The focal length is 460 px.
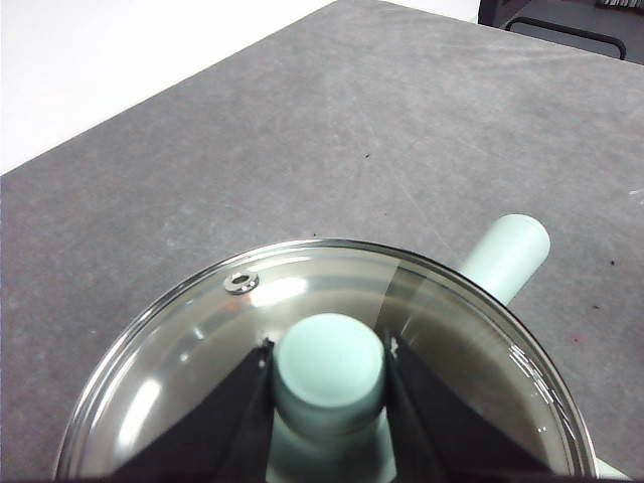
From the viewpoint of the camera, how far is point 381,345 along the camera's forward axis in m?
0.110

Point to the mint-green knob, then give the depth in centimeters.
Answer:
(330, 365), 10.4 centimeters

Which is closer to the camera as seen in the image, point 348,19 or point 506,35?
point 506,35

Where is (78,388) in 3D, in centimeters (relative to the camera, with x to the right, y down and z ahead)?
(-16.7, 9.8, 30.6)

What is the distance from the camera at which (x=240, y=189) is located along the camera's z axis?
441 mm

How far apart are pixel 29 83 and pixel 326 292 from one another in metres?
0.440

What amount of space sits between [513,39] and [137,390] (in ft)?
2.208

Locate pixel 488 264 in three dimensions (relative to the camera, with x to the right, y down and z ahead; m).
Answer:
(0.077, 0.011, 0.221)

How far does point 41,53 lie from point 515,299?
490mm

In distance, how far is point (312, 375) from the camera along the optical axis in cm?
10.2

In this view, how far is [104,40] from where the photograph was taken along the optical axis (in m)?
0.489

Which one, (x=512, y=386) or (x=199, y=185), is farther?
(x=199, y=185)

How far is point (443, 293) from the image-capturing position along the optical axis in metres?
0.171

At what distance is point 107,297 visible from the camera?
356 mm

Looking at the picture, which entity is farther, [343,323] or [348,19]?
[348,19]

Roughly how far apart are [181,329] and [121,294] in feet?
0.732

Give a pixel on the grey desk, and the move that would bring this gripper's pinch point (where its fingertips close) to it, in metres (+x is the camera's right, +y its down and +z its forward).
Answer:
(332,131), offset (0.003, -0.149, 0.370)

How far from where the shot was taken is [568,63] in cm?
59.4

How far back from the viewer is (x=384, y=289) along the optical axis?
0.573 feet
